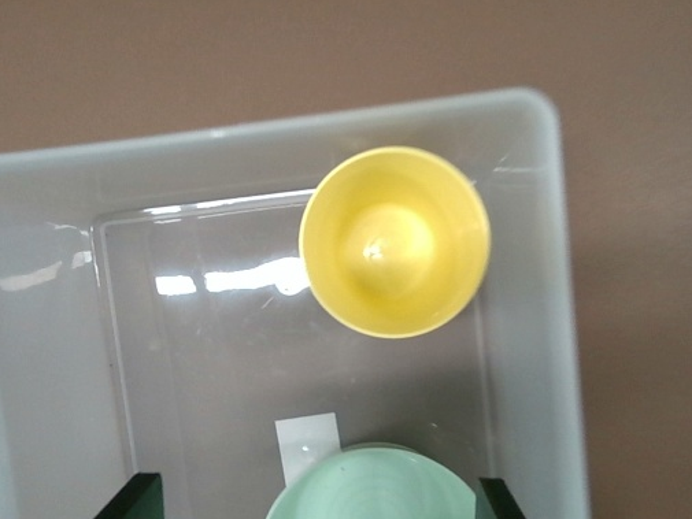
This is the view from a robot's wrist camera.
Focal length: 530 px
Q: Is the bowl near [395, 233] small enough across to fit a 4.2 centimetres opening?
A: No.
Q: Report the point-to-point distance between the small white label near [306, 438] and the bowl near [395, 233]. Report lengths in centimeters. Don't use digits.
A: Thirteen centimetres.
